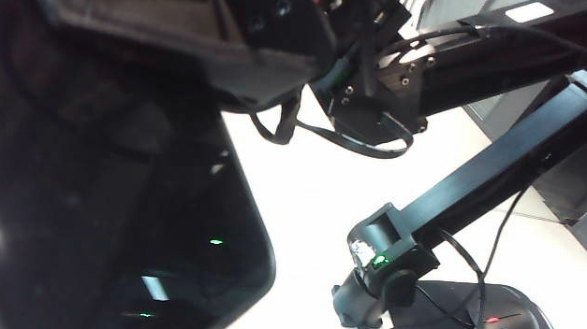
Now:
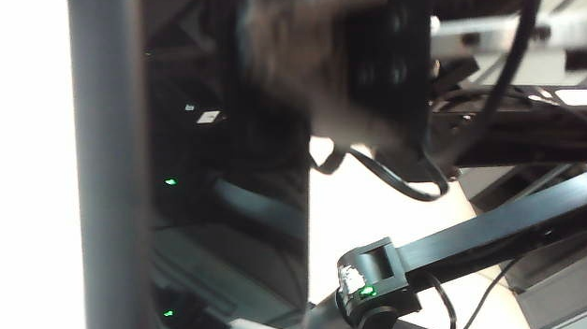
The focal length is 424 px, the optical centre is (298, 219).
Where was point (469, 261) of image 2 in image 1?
[474, 205]
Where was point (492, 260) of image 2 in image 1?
[499, 198]
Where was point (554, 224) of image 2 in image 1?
[551, 146]
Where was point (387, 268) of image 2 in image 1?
[393, 233]
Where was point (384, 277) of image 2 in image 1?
[392, 242]
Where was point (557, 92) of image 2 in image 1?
[507, 13]
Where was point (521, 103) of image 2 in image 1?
[470, 35]
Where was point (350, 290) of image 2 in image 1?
[363, 263]
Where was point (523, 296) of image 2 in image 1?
[577, 227]
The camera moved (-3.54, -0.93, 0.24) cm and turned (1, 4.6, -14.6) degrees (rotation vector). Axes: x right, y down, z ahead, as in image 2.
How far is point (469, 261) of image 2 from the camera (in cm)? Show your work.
In image 1: (474, 205)
Lens distortion: small
With the camera's turn undone = (474, 205) rotated by (-1, -4.6, 14.6) degrees = (433, 252)
Disparity in x = 433 - 469 = -36 px
Pixels from centre = 433 - 298 = 135 px
Depth = (focal length * move right - pixels from centre * move ahead) / disparity = (424 * (-3.54) - 135 * 0.24) / (-36) = (-1500.96 - 32.4) / (-36) = -1533.36 / (-36) = 42.6 cm
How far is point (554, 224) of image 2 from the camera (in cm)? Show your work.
In image 1: (551, 146)
Lens distortion: small
With the camera's turn undone = (551, 146) rotated by (-1, -4.6, 14.6) degrees = (515, 215)
Disparity in x = 515 - 554 = -39 px
Pixels from centre = 515 - 298 = 217 px
Depth = (focal length * move right - pixels from centre * move ahead) / disparity = (424 * (-3.54) - 217 * 0.24) / (-39) = (-1500.96 - 52.08) / (-39) = -1553.04 / (-39) = 39.8 cm
